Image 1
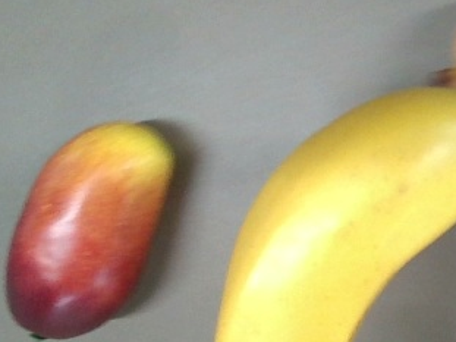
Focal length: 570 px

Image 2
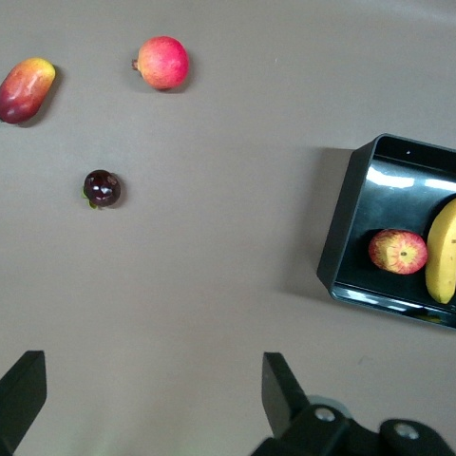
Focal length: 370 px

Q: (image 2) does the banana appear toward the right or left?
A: right
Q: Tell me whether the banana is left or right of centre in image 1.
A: right
